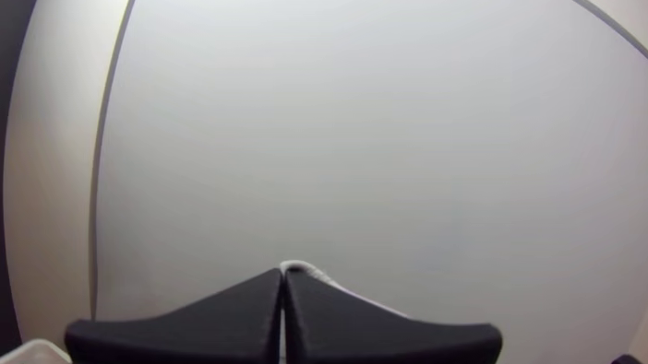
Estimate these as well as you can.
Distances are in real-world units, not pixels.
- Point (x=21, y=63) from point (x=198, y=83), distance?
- Around 85.0 centimetres, point to point.
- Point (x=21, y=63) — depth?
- 71.5 centimetres or so.
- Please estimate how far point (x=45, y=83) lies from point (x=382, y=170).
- Approximately 106.8 centimetres.
